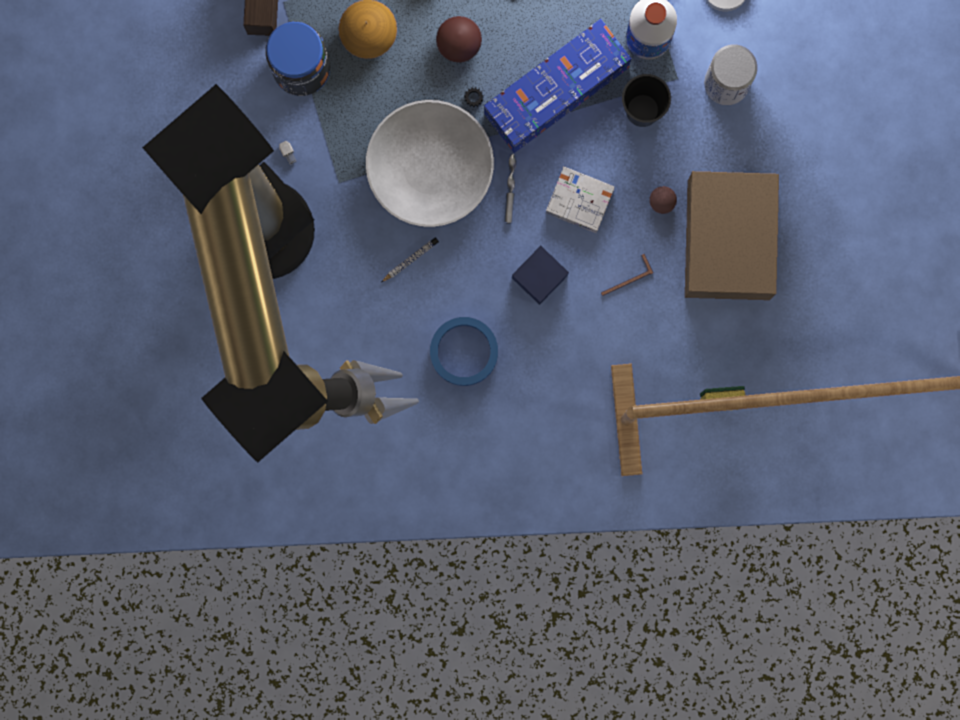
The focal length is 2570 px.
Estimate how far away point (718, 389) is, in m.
3.57
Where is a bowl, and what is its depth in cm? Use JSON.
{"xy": [429, 163], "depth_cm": 372.9}
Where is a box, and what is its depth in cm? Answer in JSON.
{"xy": [557, 86], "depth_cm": 367.1}
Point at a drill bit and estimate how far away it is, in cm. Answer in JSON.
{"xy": [510, 190], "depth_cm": 372.0}
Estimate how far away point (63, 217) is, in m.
3.73
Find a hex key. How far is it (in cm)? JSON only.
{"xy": [632, 279], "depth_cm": 371.3}
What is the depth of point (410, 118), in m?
3.71
